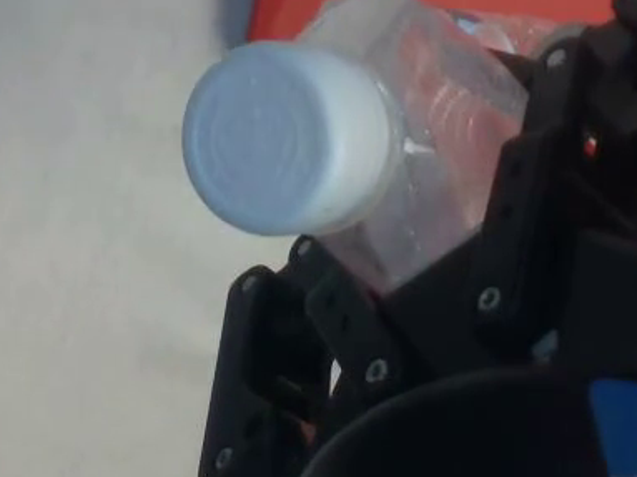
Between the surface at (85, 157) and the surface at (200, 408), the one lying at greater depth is the surface at (200, 408).
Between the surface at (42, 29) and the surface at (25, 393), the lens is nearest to the surface at (42, 29).
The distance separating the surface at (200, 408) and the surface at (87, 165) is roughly 152 mm.
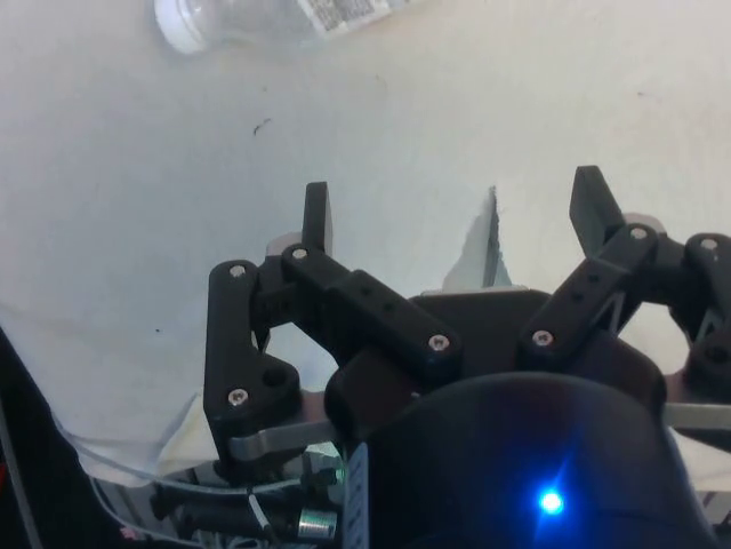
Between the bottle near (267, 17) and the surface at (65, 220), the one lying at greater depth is the surface at (65, 220).
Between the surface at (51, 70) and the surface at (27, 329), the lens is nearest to the surface at (51, 70).
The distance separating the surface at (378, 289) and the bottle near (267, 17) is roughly 214 mm.
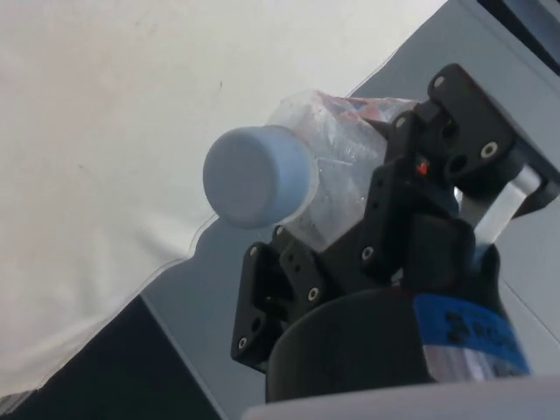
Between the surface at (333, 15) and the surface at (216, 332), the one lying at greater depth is the surface at (216, 332).
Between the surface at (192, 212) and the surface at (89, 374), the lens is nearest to the surface at (192, 212).
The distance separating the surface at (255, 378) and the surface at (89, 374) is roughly 420 mm.
